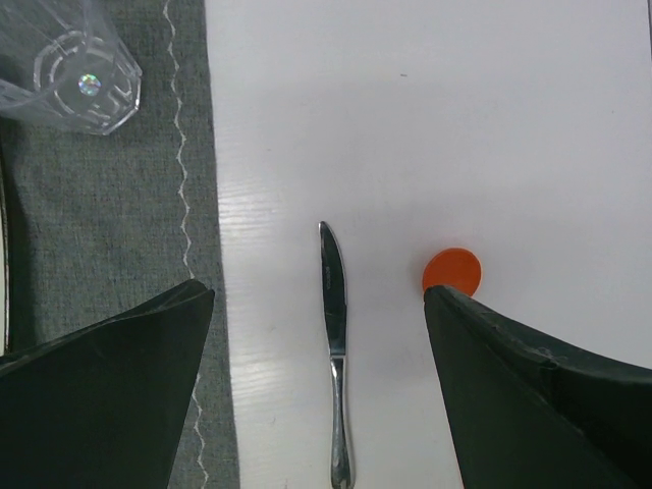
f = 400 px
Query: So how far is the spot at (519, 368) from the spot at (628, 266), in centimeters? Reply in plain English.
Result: The real-world distance between the spot at (519, 368) and the spot at (628, 266) is approximately 28.2 centimeters.
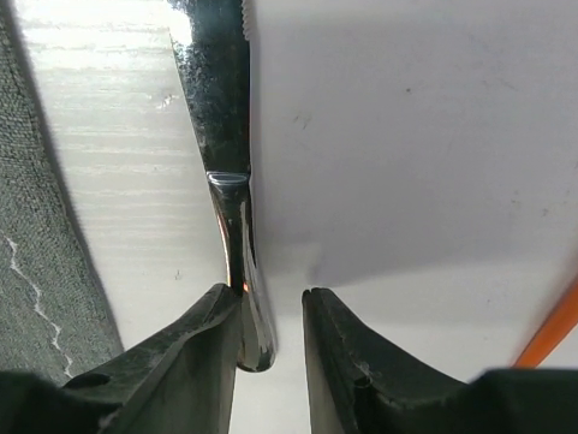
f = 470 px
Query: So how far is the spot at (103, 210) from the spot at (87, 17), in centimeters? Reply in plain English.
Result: The real-world distance between the spot at (103, 210) and the spot at (87, 17) is approximately 5.5 centimeters.
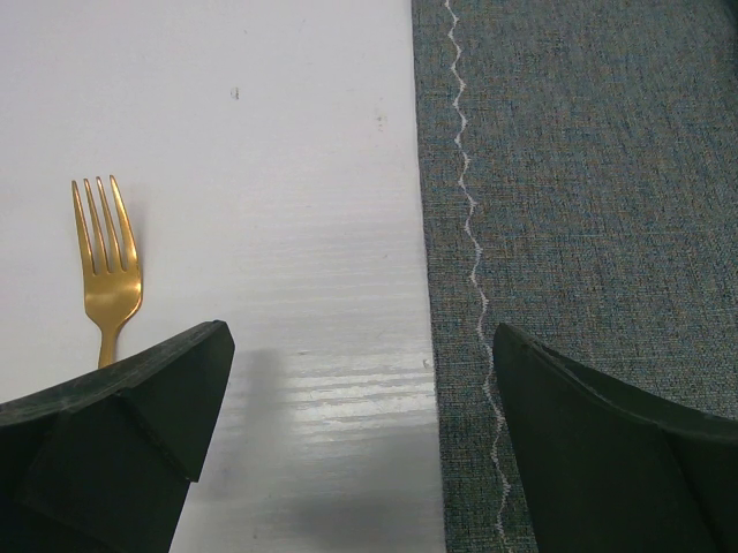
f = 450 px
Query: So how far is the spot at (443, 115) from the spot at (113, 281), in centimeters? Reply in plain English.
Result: The real-world distance between the spot at (443, 115) and the spot at (113, 281) is approximately 17.1 centimeters.
